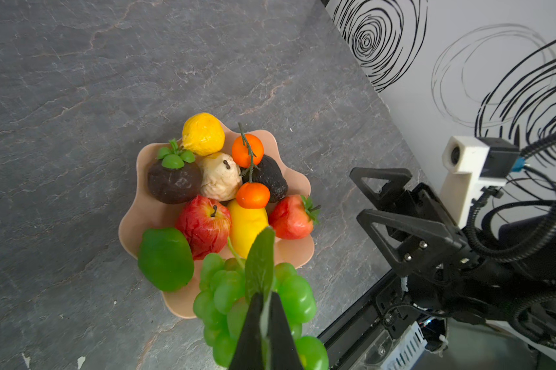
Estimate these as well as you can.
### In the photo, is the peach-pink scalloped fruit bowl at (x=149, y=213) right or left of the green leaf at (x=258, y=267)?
left

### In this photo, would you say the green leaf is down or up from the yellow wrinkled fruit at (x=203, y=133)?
down

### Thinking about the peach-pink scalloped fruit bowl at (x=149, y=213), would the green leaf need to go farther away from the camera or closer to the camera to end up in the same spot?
farther

